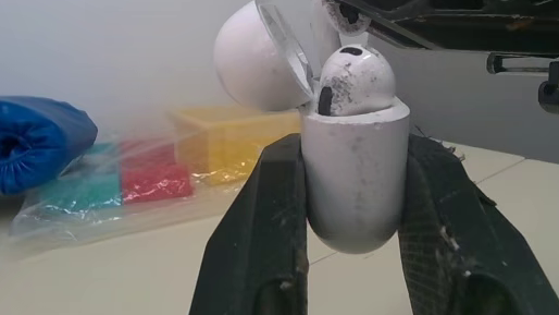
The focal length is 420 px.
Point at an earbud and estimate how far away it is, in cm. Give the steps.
Pixel: (358, 80)
Edges: (320, 80), (394, 80)
Apparent span = 394 − 320 = 74 px
Real span ≈ 1.3 cm
Depth = focal length × real span / apparent span = 420 × 1.3 / 74 = 7.4 cm
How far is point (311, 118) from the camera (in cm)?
7.5
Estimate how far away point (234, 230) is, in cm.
6.5
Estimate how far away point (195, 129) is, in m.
0.527
